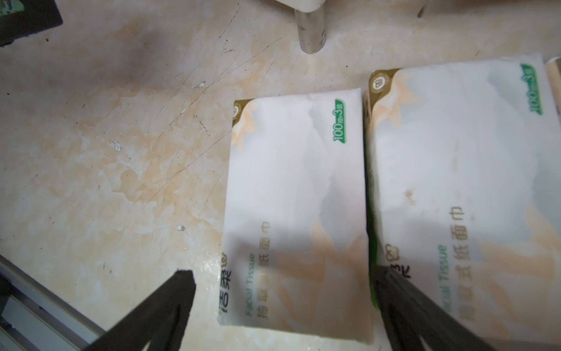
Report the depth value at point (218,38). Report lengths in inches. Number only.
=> 8.8
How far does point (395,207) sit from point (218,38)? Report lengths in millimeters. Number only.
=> 241
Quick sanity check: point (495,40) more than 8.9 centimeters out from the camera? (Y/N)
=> Y.
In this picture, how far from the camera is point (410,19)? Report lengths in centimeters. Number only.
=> 18.2
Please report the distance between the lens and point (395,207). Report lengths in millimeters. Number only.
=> 106
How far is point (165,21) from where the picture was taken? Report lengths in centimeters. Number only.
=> 24.8
